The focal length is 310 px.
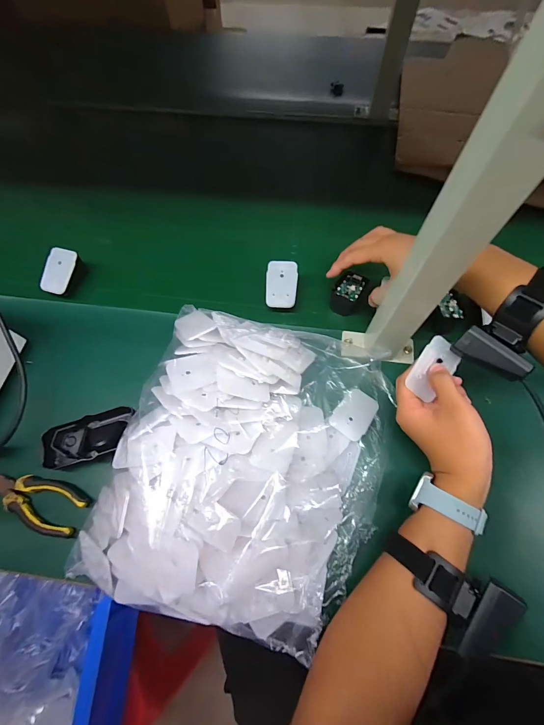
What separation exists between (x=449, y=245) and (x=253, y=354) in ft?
0.742

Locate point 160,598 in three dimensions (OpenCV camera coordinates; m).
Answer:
(-0.101, 0.214, 0.282)

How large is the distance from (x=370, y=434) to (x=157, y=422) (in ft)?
0.842

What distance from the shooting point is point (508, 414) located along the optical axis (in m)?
0.388

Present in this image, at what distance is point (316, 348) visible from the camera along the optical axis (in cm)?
43.8

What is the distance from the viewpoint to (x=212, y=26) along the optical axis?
1.485m

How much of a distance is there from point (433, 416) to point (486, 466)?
63 mm

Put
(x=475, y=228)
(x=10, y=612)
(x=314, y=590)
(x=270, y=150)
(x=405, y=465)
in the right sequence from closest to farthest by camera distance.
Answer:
(x=475, y=228), (x=314, y=590), (x=405, y=465), (x=10, y=612), (x=270, y=150)

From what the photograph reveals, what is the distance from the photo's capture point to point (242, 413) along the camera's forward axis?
328 mm

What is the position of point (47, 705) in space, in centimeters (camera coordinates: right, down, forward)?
(-32.0, 48.9, 44.3)

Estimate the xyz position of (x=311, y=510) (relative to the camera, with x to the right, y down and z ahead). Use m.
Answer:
(0.044, 0.164, 0.344)

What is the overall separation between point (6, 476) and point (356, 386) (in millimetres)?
443

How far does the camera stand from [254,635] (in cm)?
30.0

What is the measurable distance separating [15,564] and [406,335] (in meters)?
0.534

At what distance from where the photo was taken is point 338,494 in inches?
13.83

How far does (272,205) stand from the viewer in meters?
0.704

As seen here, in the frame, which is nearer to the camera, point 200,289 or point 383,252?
point 383,252

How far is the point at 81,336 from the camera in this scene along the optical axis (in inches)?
19.51

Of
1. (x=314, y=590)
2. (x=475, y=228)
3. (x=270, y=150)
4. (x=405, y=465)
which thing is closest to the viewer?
(x=475, y=228)

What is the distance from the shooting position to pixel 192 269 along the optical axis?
677 millimetres

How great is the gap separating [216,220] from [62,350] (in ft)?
1.380

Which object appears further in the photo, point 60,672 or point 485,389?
point 60,672

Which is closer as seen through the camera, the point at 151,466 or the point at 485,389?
the point at 151,466
